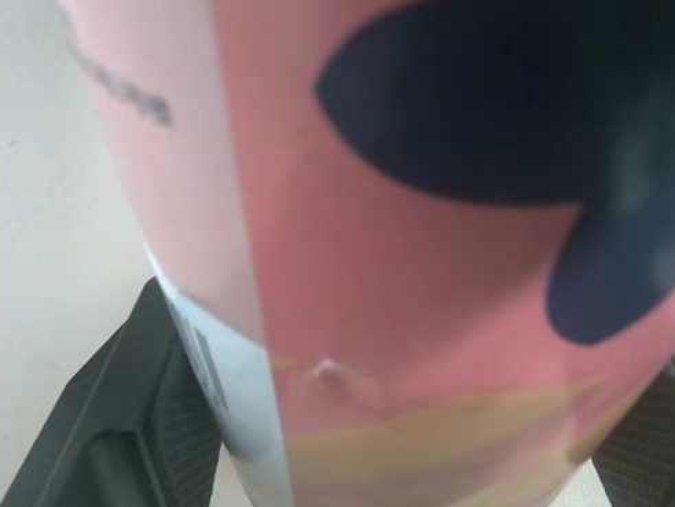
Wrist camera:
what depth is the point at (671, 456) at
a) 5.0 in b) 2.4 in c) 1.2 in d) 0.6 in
b) 2.4 in
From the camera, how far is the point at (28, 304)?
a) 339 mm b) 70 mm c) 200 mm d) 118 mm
d) 118 mm
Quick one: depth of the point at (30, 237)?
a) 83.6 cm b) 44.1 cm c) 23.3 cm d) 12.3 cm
d) 12.3 cm
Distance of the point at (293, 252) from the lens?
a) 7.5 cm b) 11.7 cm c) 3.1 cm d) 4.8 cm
d) 4.8 cm
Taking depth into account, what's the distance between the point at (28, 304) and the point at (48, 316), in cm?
0.6 cm
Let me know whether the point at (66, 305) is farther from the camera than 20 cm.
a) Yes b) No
b) No
